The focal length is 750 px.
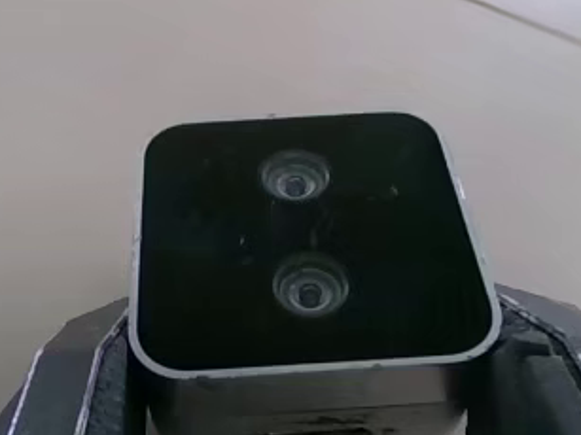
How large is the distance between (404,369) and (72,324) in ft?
0.122

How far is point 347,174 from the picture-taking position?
0.319 ft

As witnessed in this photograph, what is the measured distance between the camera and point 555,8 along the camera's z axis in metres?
0.219

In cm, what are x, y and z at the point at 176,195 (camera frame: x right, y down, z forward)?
(-1.4, -0.3, 9.4)

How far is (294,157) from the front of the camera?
99mm

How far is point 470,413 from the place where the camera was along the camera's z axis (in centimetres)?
8.7

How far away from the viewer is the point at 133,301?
0.272ft

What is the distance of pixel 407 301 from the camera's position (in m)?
0.085

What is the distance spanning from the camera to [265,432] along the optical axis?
0.087 meters

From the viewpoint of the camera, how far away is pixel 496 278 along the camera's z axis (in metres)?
0.137

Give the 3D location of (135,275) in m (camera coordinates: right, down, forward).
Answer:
(-0.018, 0.007, 0.086)

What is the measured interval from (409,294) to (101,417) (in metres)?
0.037

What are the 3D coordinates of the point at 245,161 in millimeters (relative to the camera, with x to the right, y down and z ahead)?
(-6, -7, 98)

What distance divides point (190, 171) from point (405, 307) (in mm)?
33

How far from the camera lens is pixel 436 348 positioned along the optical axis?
82mm
